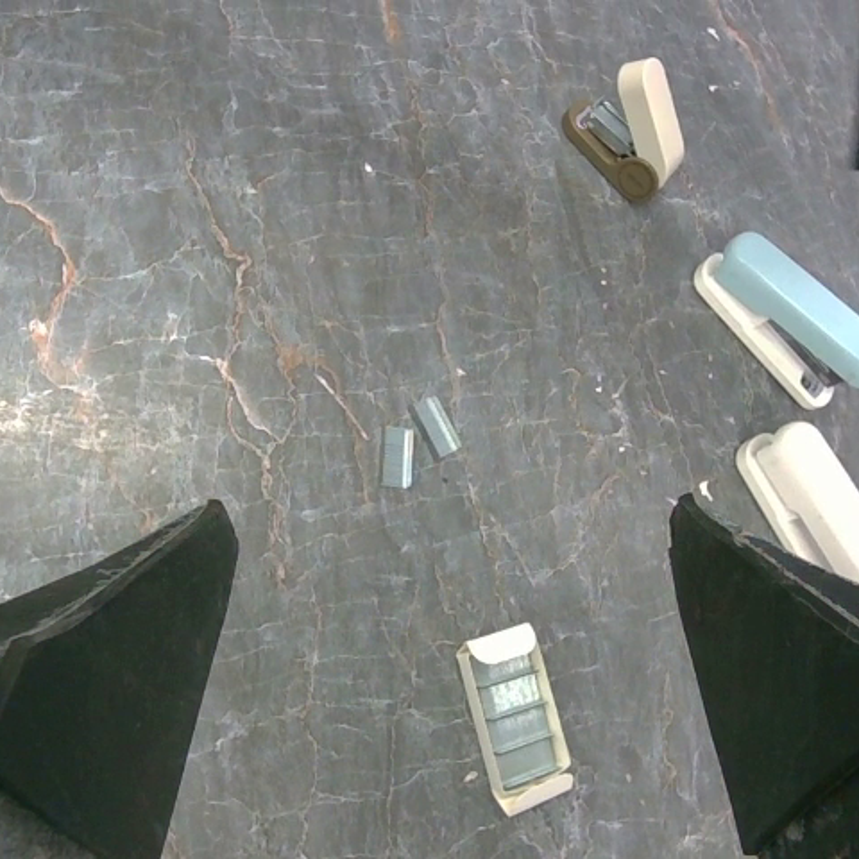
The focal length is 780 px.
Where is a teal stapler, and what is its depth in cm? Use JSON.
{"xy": [806, 335], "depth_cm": 40.3}
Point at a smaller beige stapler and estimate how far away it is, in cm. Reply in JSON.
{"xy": [627, 142], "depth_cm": 41.2}
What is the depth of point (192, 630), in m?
0.125
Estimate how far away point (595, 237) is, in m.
0.409
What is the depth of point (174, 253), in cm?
31.1
